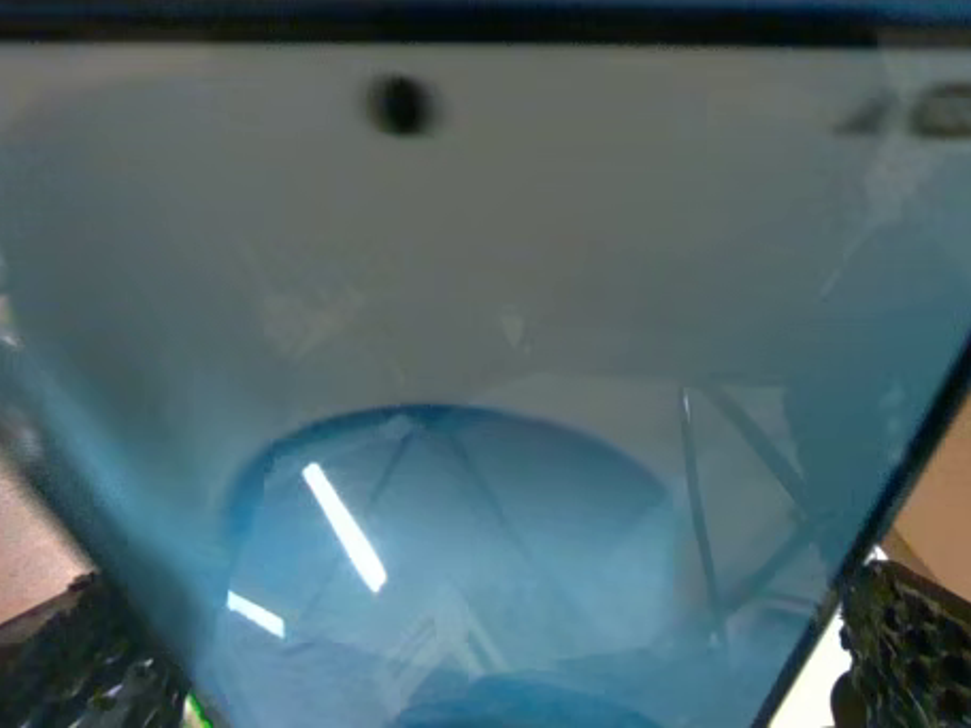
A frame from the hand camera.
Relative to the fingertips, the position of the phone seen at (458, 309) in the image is higher.
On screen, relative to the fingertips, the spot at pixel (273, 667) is lower.
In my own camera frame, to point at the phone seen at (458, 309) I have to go up.
